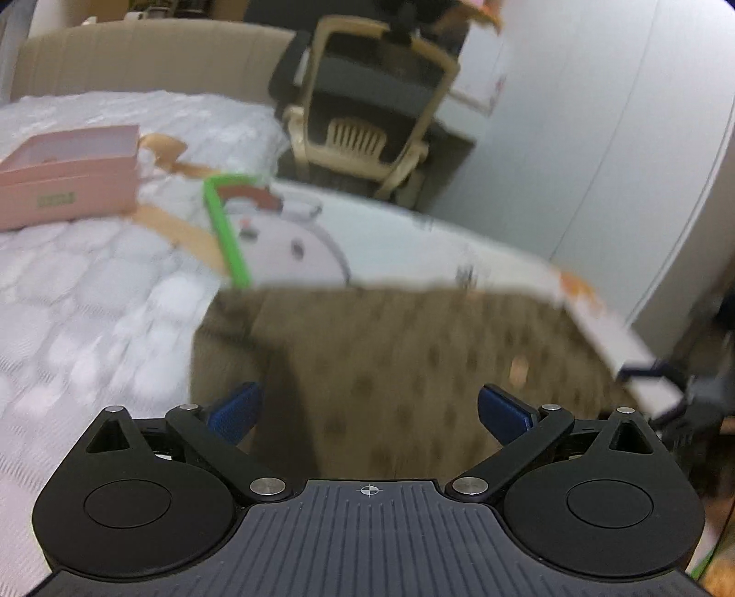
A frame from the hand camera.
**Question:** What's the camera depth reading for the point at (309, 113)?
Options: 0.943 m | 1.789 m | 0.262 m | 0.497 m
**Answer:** 0.943 m

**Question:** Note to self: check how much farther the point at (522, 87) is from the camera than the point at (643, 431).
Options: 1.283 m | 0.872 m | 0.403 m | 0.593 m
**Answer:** 1.283 m

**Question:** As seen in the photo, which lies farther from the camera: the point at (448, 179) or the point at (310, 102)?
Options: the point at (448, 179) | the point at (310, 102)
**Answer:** the point at (448, 179)

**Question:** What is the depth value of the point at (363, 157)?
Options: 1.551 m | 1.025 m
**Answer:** 1.025 m

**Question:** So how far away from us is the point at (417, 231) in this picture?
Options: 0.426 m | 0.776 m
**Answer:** 0.426 m

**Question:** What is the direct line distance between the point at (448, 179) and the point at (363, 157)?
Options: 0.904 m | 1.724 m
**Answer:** 0.904 m

